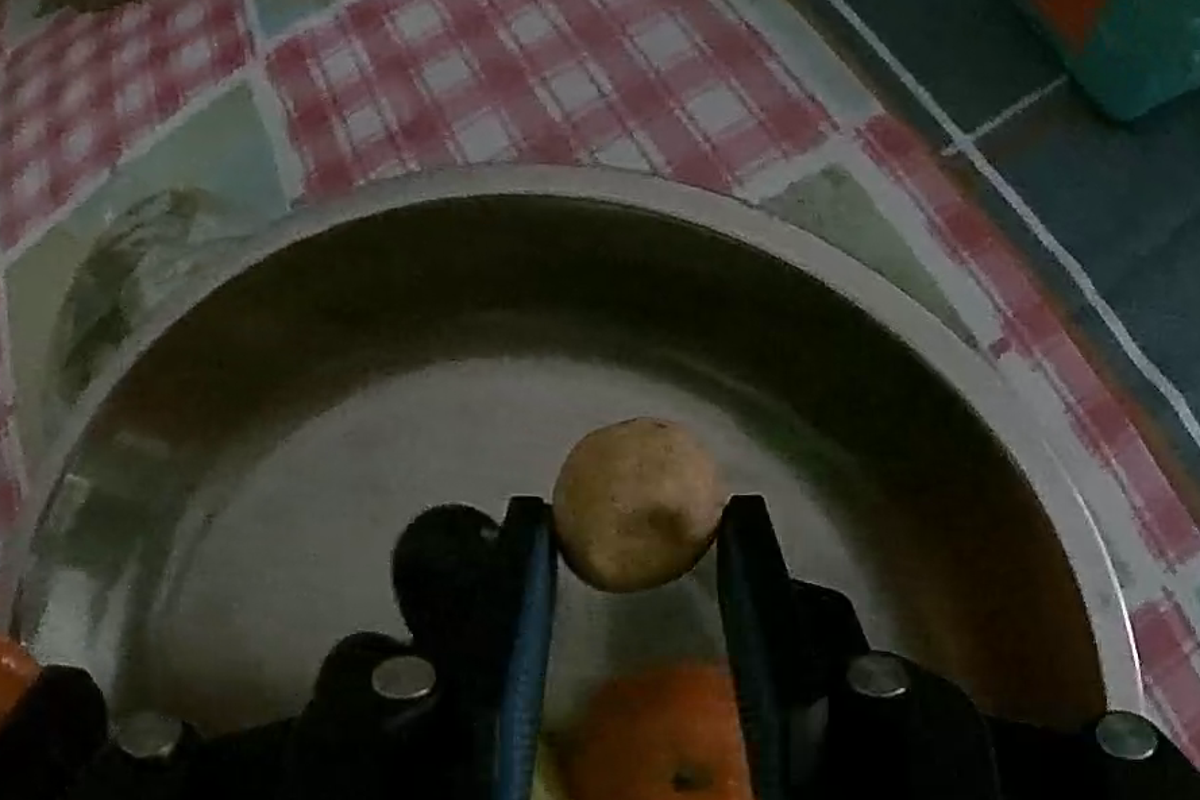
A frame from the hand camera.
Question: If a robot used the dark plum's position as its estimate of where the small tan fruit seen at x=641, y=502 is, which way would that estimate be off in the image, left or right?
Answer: left

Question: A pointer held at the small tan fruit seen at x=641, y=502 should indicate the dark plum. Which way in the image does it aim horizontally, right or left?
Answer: left

